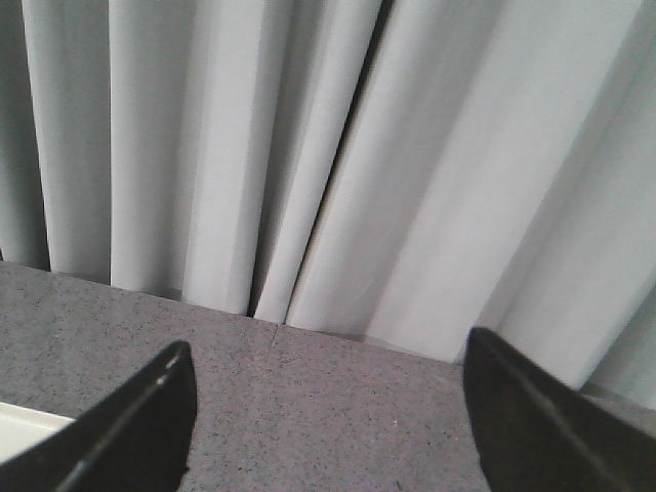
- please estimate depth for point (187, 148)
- About 60.1 cm from the camera.
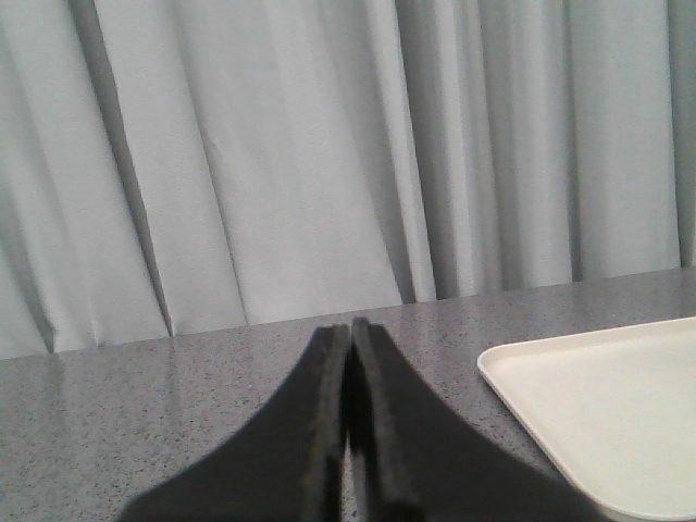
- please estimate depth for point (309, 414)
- About 7.8 cm from the camera.
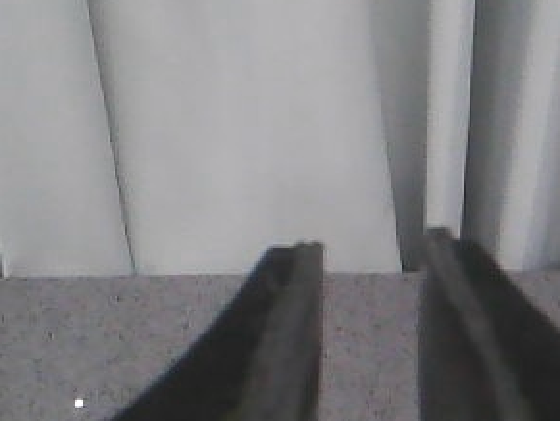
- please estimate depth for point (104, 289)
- About 68.3 cm from the camera.
